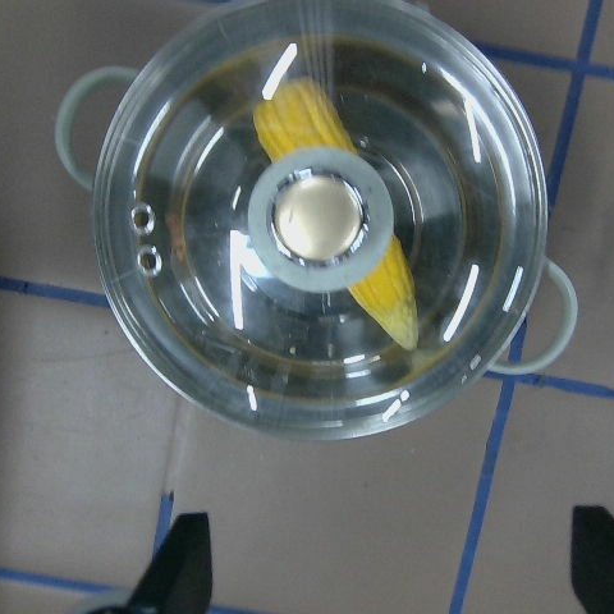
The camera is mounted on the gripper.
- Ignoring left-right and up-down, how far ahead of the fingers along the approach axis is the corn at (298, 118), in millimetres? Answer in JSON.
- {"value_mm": 202}
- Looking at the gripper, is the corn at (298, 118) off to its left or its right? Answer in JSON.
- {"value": "left"}
